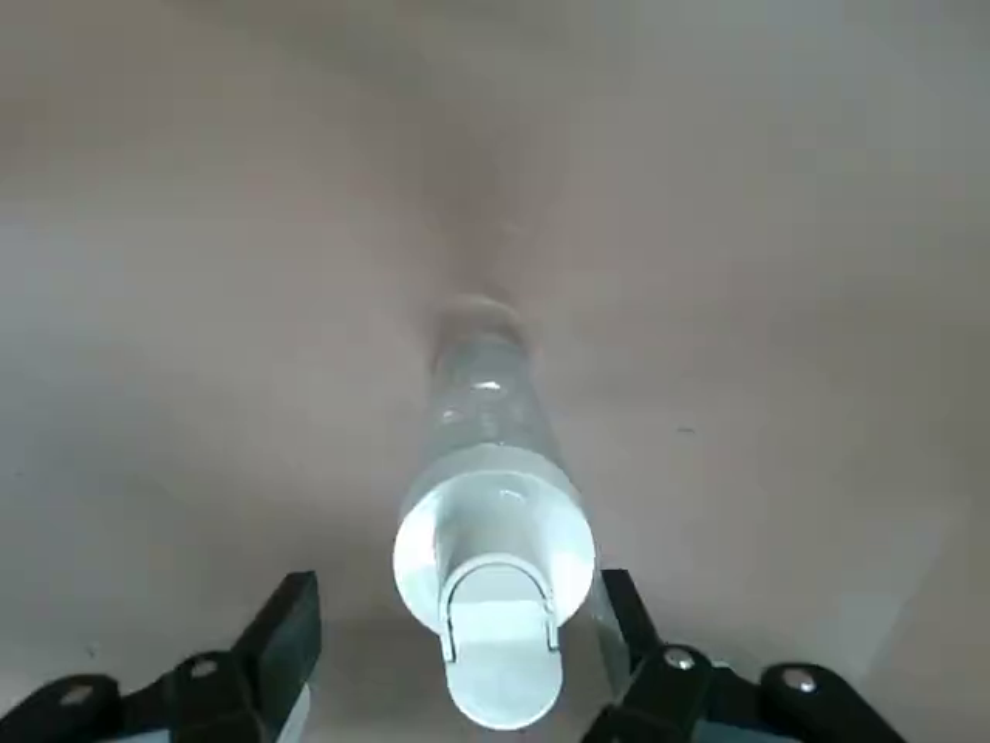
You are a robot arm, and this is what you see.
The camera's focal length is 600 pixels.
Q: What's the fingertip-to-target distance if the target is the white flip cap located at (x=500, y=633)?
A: 16 millimeters
